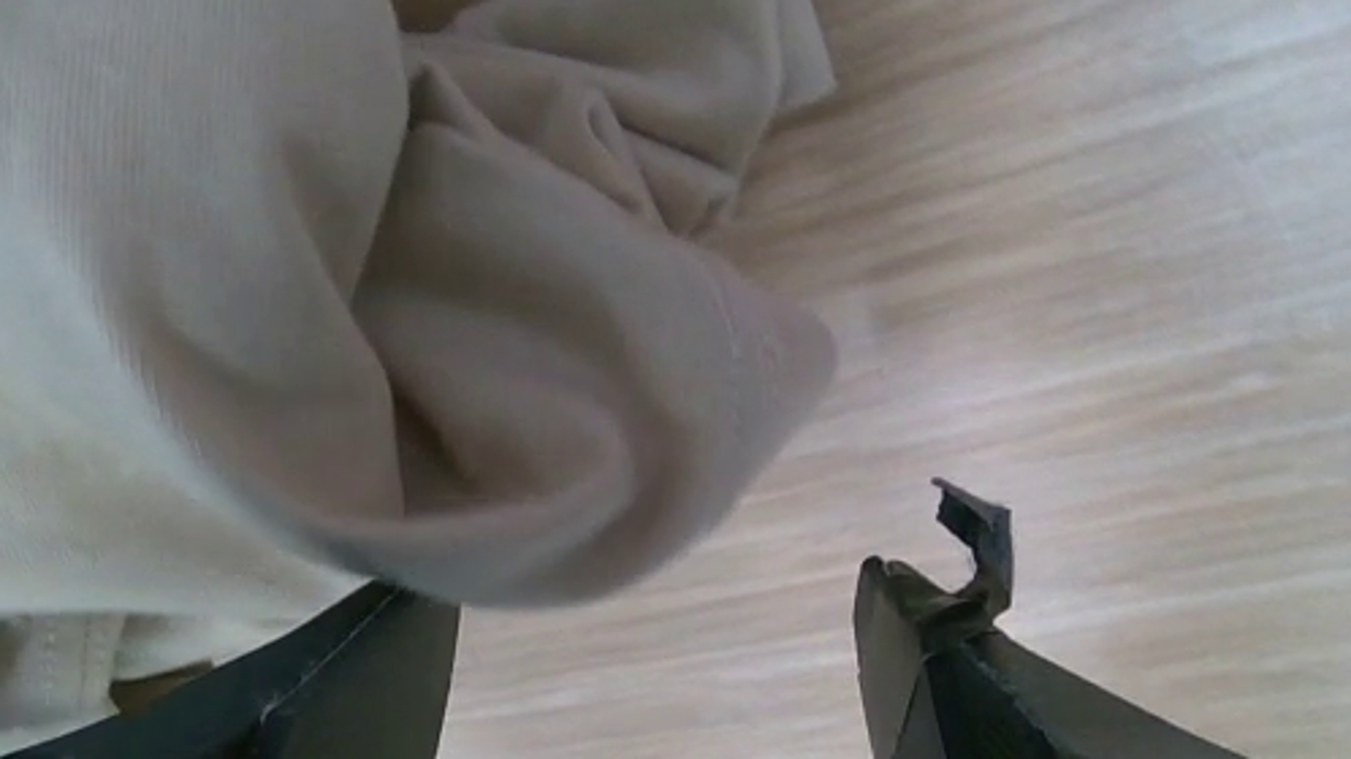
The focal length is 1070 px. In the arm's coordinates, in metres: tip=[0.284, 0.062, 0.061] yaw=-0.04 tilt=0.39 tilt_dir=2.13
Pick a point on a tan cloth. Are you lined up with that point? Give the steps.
Tan cloth: at (134, 399)
Where the gripper would land: (720, 409)
Gap right in the image ≈ -0.037 m
Gap up in the image ≈ 0.048 m
Image right, in the arm's axes = (cos(yaw), sin(yaw)) = (cos(-0.04), sin(-0.04)) = (0.999, -0.040)
Image up, in the arm's axes = (-sin(yaw), cos(yaw)) = (0.040, 0.999)
Move = gap right × image right + gap up × image up = -0.037 × (0.999, -0.040) + 0.048 × (0.040, 0.999) = (-0.035, 0.049) m
New position = tip + move = (0.284, 0.062) + (-0.035, 0.049) = (0.249, 0.111) m
Length of the move = √((-0.035)² + 0.049²) = 0.060 m
Lined up (within 0.02 m)? 0.060 ≥ 0.02, so no
